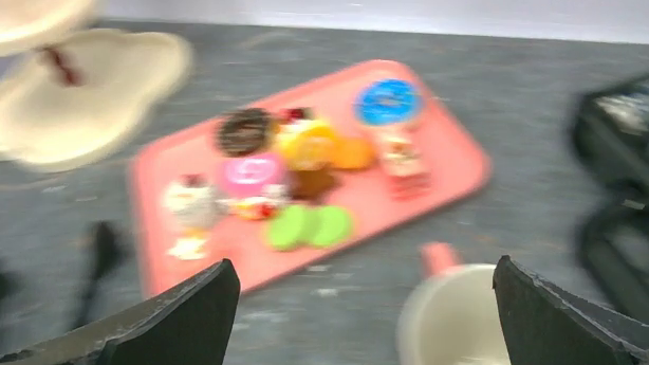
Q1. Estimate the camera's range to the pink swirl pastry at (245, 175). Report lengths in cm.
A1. 40.0 centimeters

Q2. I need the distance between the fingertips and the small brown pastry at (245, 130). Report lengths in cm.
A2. 33.4 centimeters

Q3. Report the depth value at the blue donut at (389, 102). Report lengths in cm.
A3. 44.5 centimeters

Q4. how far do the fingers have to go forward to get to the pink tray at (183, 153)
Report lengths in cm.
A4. 27.4 centimeters

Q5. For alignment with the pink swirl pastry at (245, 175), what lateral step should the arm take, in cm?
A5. left 10.7 centimeters

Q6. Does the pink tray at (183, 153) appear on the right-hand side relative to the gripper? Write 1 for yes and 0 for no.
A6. 0

